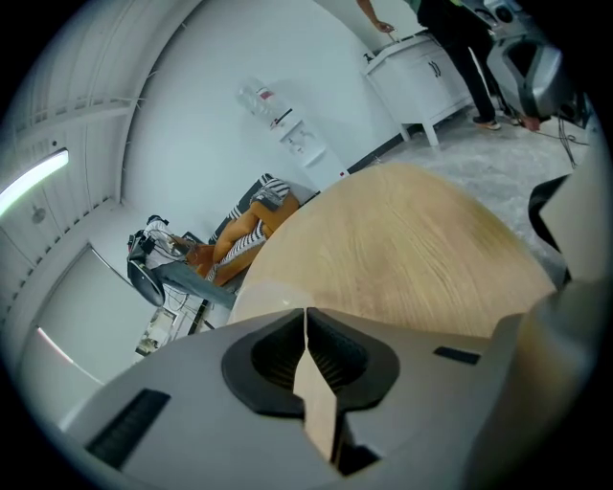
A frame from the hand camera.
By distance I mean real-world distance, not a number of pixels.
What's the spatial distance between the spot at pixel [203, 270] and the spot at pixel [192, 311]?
Approx. 46.3 inches.

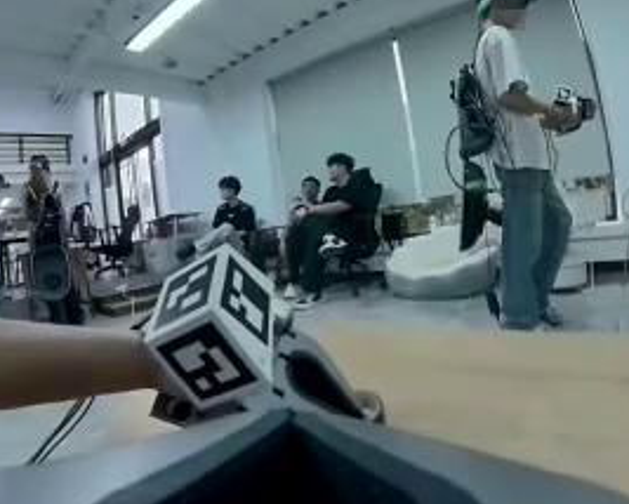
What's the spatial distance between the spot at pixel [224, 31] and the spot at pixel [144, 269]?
Approx. 130.1 inches.

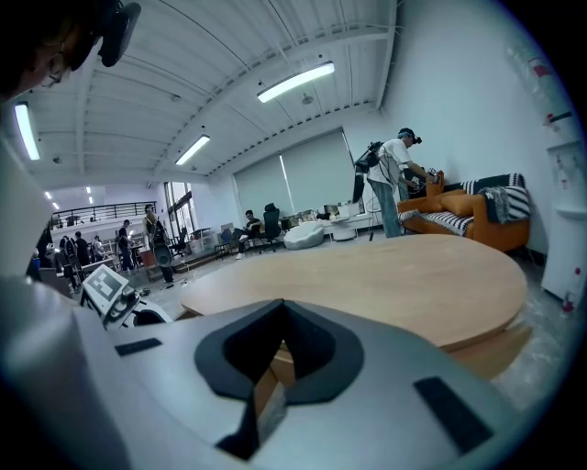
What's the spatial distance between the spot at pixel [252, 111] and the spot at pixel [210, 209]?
Approx. 139.5 inches.

